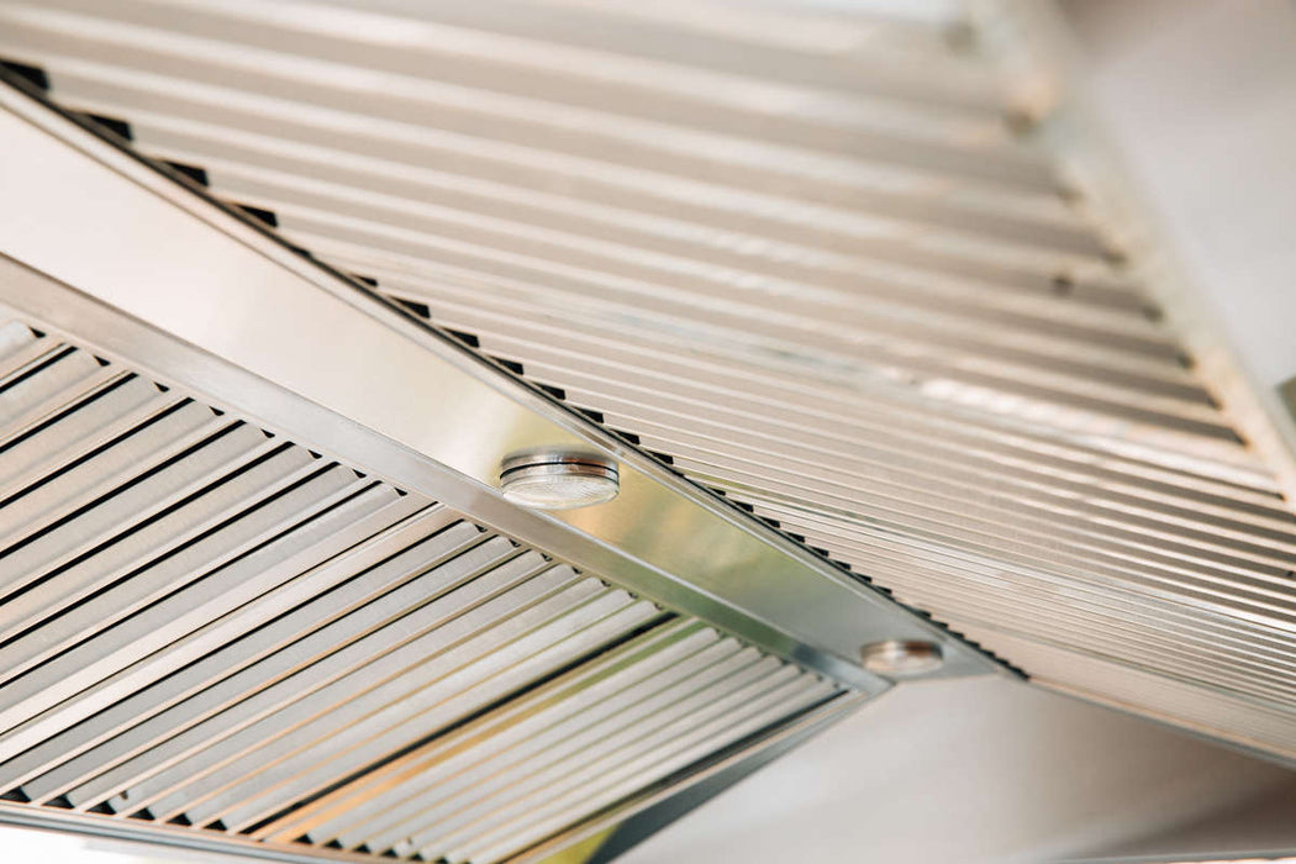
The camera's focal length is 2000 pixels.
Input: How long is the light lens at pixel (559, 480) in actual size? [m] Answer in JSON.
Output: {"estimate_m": 0.06}
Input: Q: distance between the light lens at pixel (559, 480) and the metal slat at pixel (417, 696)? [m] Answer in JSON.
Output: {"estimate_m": 0.32}
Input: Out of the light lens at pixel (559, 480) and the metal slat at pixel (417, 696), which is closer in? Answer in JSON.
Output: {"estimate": "light lens"}
